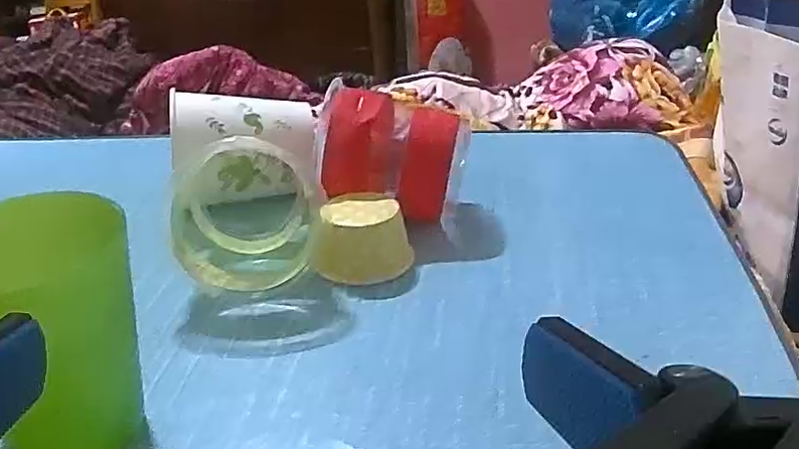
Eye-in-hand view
Judging from the image, how far is the green cup near <84, 340> from the red cup near <395, 147>?
[A] 192 millimetres
[B] 357 millimetres
[C] 1233 millimetres
[D] 664 millimetres
=> A
In the real world, how wide is the small yellow cup near <364, 238>?
[A] 29 millimetres
[B] 46 millimetres
=> B
Estimate depth: the small yellow cup near <364, 238>.
[A] 82 millimetres
[B] 210 millimetres
[C] 131 millimetres
[D] 335 millimetres
=> D
